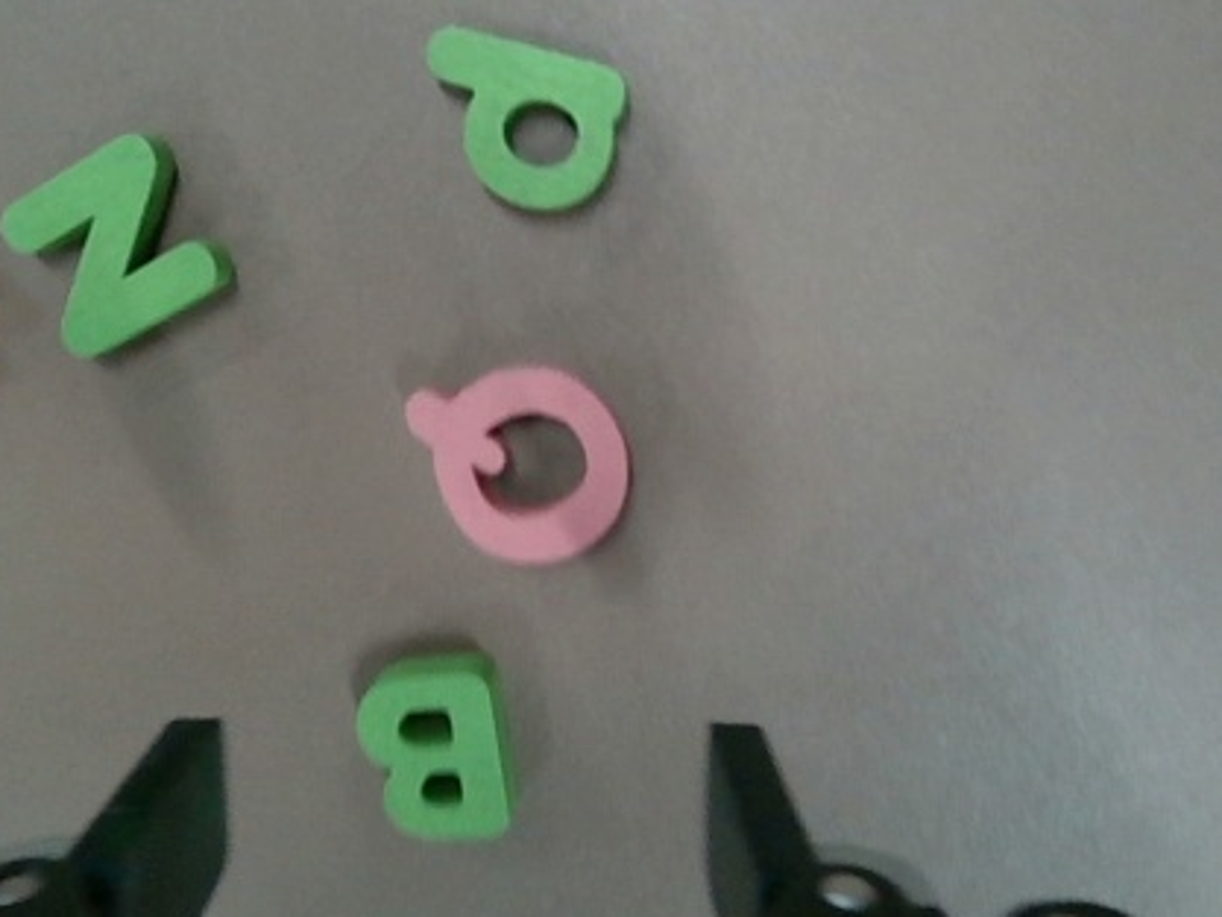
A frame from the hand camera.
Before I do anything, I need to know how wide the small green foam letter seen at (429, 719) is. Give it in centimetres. 2.5 centimetres.
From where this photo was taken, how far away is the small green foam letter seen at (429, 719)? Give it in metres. 0.205 metres.
